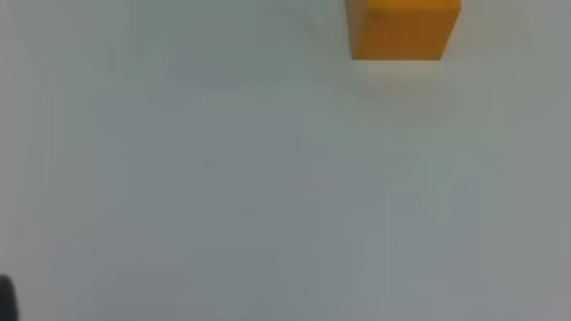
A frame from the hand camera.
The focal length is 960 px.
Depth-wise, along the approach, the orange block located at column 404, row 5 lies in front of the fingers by 0.240 meters.
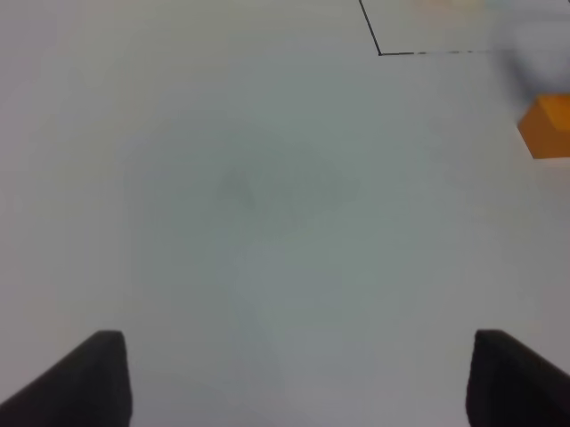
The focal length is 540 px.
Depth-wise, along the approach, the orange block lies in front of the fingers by 0.323 meters.
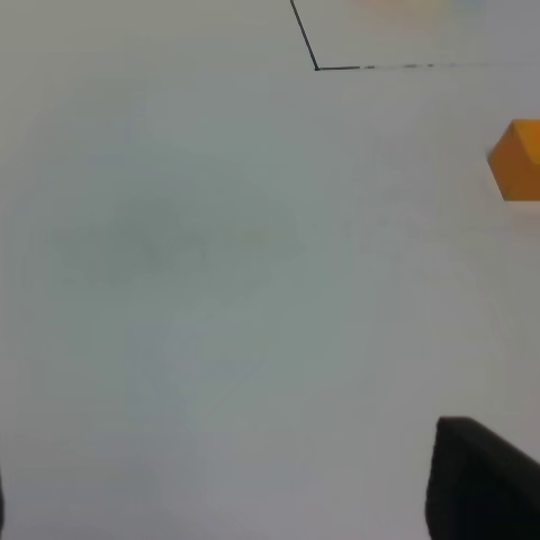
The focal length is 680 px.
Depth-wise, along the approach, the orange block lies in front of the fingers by 0.324 meters.
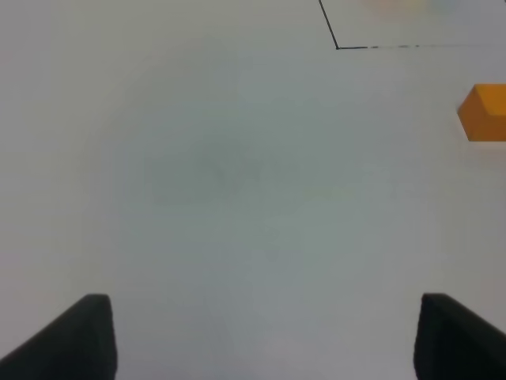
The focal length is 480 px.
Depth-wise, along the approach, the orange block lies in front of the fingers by 0.324 meters.
